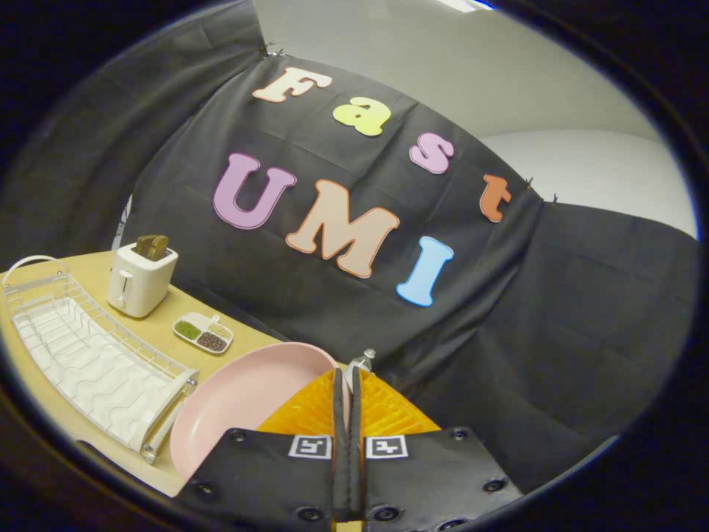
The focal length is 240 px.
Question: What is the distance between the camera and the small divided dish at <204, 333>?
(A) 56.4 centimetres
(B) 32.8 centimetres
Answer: (A) 56.4 centimetres

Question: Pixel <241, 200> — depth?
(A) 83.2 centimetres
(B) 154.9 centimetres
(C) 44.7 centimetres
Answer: (A) 83.2 centimetres

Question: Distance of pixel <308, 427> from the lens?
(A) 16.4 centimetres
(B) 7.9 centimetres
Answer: (B) 7.9 centimetres

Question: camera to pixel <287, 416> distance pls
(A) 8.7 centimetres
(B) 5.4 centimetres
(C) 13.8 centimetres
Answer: (A) 8.7 centimetres

